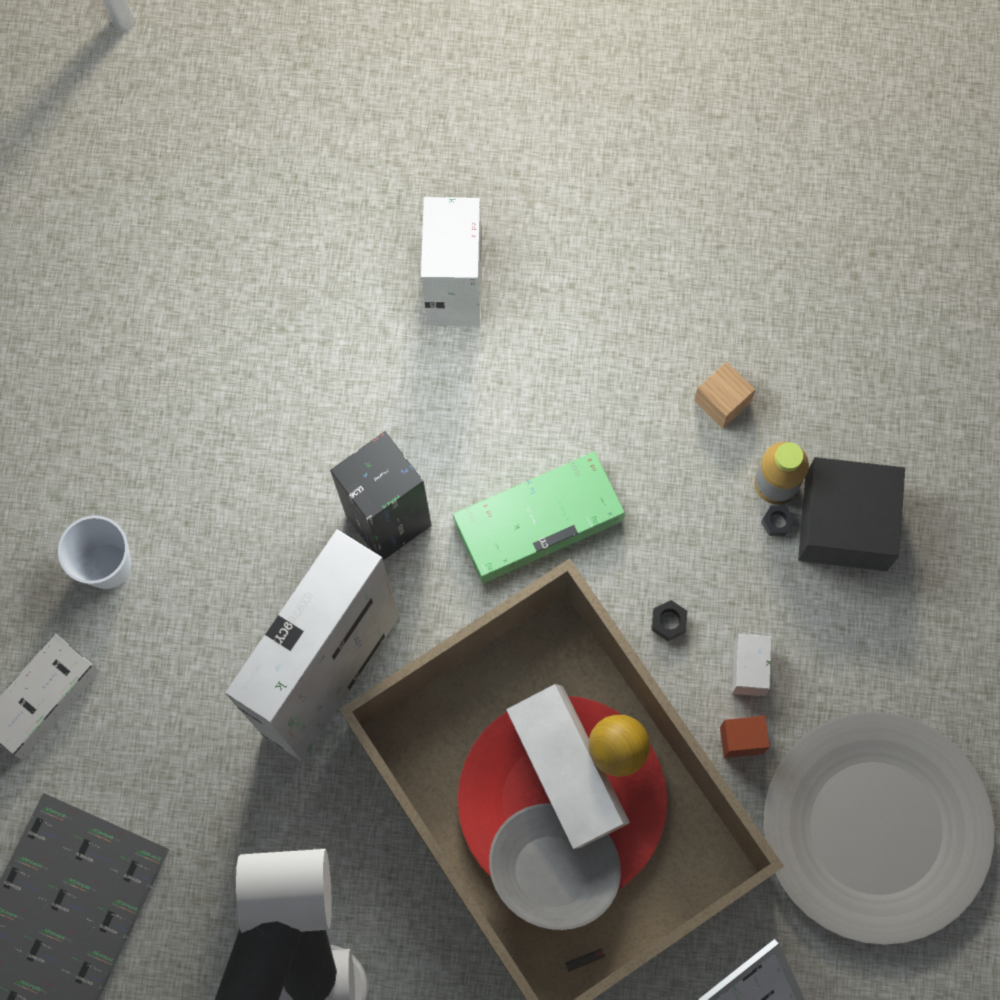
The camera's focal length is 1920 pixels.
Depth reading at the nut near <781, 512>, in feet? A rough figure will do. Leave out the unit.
7

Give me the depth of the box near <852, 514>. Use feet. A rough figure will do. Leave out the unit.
7

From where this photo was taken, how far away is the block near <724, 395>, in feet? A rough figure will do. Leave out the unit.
7

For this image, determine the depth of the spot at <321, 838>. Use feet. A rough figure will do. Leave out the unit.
7

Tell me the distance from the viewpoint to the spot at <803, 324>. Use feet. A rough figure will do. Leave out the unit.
8

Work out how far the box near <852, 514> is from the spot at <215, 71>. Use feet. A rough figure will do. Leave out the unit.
3

